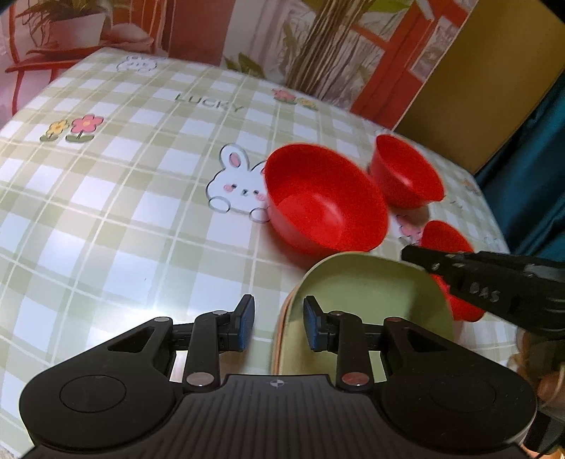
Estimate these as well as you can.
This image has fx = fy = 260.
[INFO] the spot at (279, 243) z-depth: 0.210 metres
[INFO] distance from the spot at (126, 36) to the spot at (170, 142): 0.348 metres
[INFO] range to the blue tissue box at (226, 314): Blue tissue box not found
